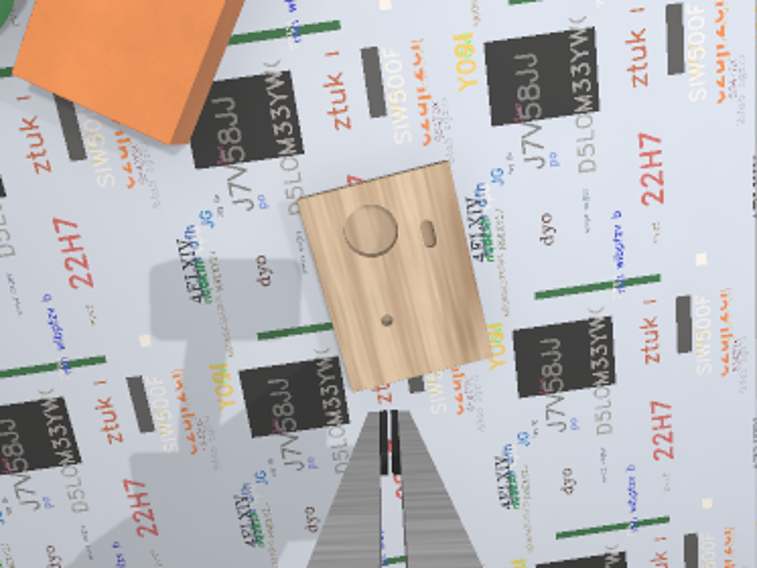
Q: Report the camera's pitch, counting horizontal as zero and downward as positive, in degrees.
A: 74
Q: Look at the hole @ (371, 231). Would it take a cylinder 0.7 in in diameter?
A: yes
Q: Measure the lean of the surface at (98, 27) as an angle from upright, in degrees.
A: 90
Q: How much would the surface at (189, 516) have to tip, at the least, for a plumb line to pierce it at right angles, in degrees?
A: 0
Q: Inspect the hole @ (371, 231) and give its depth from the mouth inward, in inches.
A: 0.4
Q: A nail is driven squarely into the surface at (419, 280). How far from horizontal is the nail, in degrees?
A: 90
